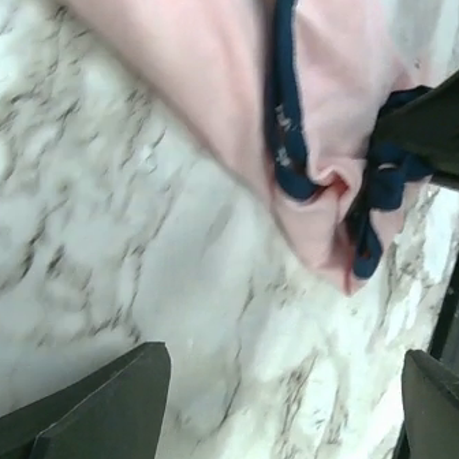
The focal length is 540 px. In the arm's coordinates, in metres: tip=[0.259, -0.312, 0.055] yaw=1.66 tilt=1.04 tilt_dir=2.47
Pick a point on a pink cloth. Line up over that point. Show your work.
Pink cloth: at (189, 22)
Where the gripper would land: (191, 338)
Offset right in the picture ~ -0.008 m
Offset up in the picture ~ 0.091 m
Picture right, in the arm's axes = (cos(yaw), sin(yaw)) = (cos(1.66), sin(1.66)) = (-0.089, 0.996)
Picture up, in the arm's axes = (-sin(yaw), cos(yaw)) = (-0.996, -0.089)
Move = offset right * picture right + offset up * picture up = -0.008 * (-0.089, 0.996) + 0.091 * (-0.996, -0.089) = (-0.090, -0.016) m
Target = tip + move = (0.259, -0.312) + (-0.090, -0.016) = (0.169, -0.328) m
Distance to move = sqrt((-0.090)**2 + (-0.016)**2) = 0.091 m
Lined up to begin with (within 0.02 m)? 0.091 >= 0.02, so no
